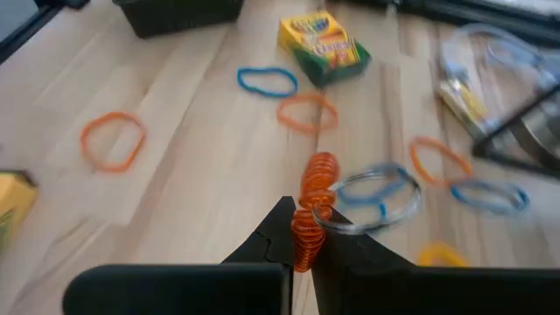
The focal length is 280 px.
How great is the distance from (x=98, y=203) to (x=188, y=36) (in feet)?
0.74

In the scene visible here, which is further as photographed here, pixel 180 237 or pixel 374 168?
pixel 374 168

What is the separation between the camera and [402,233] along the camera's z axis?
251mm

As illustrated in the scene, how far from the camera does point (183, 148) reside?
10.46 inches

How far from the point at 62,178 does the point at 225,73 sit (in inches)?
7.41

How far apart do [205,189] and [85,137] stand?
0.12m

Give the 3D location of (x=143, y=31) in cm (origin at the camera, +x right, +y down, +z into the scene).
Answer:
(-15.5, -14.6, 32.1)

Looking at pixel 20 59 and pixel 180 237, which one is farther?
pixel 20 59

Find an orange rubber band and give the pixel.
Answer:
(332, 111)

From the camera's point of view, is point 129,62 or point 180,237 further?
point 129,62

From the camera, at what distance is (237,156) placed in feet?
0.88

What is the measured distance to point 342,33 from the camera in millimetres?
349

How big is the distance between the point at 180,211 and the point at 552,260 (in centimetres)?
33.7

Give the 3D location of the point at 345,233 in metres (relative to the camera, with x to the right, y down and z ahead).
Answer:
(0.017, 0.019, 0.074)

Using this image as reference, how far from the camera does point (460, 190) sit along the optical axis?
0.28 metres

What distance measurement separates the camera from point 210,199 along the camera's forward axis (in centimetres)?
24.3

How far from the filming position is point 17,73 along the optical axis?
285 millimetres

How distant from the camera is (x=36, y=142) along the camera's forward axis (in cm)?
24.9
